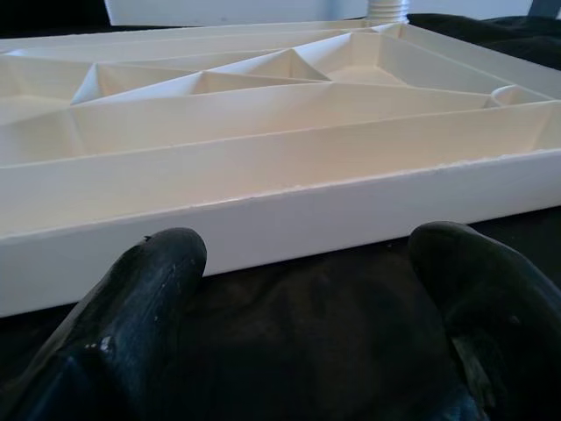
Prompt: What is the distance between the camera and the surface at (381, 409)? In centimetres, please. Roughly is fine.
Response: 10 cm

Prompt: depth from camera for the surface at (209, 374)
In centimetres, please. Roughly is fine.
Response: 12 cm

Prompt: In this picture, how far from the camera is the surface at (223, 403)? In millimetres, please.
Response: 109 mm

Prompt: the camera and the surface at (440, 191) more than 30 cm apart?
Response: Nope

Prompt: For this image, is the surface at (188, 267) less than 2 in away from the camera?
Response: Nope

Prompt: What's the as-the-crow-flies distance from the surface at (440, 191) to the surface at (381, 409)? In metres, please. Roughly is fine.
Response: 0.08 m

